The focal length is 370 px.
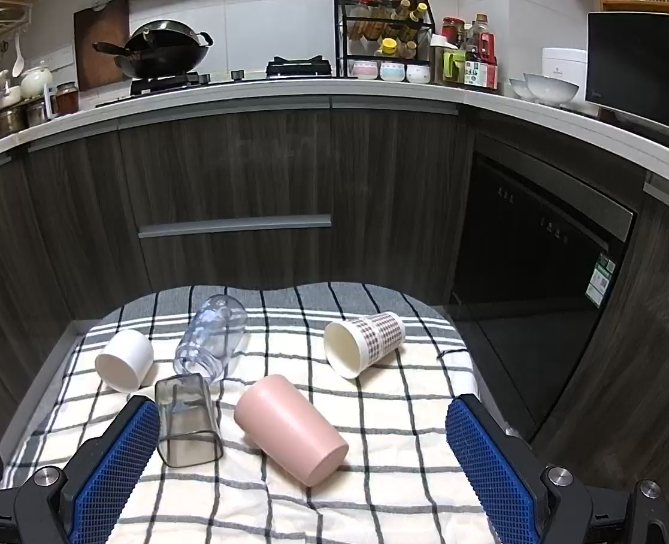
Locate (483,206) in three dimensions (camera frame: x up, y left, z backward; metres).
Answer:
(0.180, -0.408, -0.944)

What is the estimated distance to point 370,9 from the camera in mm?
1084

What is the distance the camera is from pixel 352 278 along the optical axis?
3.871 ft

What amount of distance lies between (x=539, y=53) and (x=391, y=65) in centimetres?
51.1

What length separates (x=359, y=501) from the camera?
308 mm

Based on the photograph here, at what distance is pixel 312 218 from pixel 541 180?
64.1 centimetres

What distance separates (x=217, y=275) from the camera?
3.679 ft

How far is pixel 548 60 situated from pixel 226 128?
0.973m

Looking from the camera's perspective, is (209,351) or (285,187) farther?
(285,187)

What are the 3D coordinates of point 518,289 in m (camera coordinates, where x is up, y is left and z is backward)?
(-0.036, -0.436, -0.793)

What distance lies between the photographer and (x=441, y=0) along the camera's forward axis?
3.660ft

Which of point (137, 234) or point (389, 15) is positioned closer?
point (137, 234)

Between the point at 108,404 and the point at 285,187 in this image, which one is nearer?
the point at 108,404

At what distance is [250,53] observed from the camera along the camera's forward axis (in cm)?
127.2

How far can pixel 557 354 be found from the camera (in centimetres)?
63.7

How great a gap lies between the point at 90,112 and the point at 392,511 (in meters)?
1.112

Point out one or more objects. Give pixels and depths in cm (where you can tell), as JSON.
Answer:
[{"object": "checked cloth", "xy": [297, 543], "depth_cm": 26.6}, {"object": "pink cup", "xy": [290, 429], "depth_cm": 32.0}, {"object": "clear cup", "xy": [212, 342]}, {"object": "grey square cup", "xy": [186, 420], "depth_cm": 33.4}]

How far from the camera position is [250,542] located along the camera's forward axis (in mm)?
262
